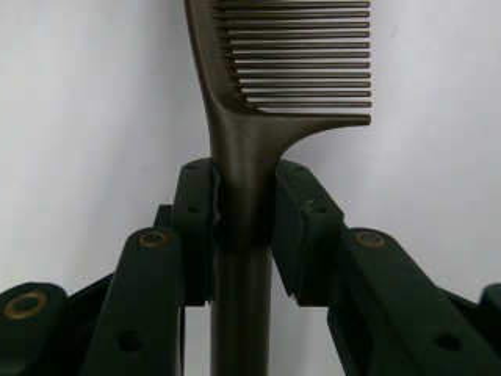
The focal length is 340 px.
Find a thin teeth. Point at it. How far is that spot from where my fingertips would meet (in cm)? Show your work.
Where the fingertips would meet: pixel (248, 210), depth ≈ 11.4 cm
Thin teeth: pixel (277, 35), depth ≈ 9.4 cm
Ahead = object depth - fingertip depth = 9.4 - 11.4 = -2.0 cm
Right of the fingertips ≈ 0.7 cm
Down from the fingertips ≈ -5.0 cm
Total distance = sqrt(ahead^2 + right^2 + down^2) = sqrt((-2.0)^2 + 0.7^2 + (-5.0)^2) = 5.4 cm
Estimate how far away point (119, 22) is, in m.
0.142
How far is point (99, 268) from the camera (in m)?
0.147
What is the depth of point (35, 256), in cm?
15.0
